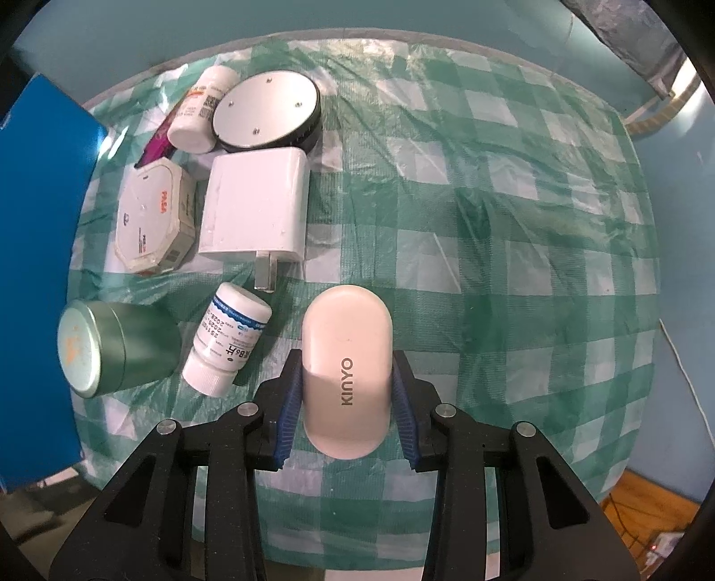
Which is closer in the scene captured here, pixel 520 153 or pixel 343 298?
pixel 343 298

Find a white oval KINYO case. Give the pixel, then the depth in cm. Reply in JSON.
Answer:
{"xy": [346, 362], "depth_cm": 10.0}

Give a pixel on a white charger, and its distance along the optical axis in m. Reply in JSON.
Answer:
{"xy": [256, 212], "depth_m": 0.109}

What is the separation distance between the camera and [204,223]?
0.11 metres

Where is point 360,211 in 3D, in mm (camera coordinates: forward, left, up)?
(135, -7, 39)

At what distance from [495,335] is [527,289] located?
0.03 meters

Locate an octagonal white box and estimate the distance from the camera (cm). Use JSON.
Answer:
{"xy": [150, 218], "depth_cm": 11.7}

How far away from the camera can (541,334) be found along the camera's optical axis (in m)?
0.12

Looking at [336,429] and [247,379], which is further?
[247,379]

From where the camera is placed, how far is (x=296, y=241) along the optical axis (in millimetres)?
112

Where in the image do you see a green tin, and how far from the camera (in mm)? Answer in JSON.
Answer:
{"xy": [112, 349], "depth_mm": 78}

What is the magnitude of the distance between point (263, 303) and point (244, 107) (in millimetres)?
103

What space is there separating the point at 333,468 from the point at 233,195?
14.3 centimetres

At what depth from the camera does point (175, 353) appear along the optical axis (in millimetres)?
126

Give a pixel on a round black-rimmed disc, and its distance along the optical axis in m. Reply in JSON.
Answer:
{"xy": [267, 109], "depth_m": 0.113}

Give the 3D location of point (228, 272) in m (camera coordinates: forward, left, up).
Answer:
(0.133, 0.061, 0.009)

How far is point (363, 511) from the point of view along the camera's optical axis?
0.388ft

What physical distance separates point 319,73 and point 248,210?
121 mm

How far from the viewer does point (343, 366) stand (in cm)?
10.0

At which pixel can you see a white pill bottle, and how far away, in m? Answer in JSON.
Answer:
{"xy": [229, 339], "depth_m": 0.106}

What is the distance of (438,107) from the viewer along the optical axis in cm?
13.9

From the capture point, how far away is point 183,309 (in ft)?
0.43
